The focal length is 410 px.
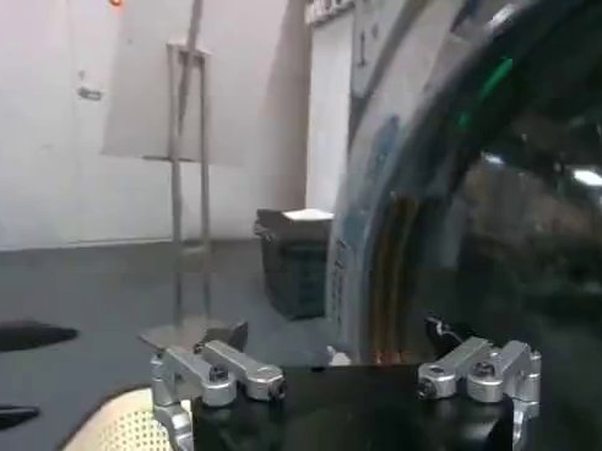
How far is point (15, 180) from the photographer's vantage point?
2.518 m

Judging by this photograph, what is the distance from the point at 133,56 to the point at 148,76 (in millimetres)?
69

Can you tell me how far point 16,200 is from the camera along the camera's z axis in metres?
2.535

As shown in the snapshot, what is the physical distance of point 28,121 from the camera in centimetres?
250.6

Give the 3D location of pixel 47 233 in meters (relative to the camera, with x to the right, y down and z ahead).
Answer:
(-1.603, 0.051, 2.630)

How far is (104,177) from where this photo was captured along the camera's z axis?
2.739 metres

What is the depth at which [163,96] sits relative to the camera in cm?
134.9

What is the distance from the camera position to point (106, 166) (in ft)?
8.968

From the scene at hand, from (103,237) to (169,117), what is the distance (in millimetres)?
1718

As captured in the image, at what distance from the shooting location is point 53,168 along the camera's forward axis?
102.32 inches

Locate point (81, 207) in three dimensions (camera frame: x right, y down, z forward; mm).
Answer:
(-1426, -114, 2703)

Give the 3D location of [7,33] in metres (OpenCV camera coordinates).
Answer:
(-1.669, -1.092, 2.403)

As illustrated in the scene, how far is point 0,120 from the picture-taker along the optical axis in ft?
8.023

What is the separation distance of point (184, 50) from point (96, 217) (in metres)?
1.781

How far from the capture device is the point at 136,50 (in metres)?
1.275
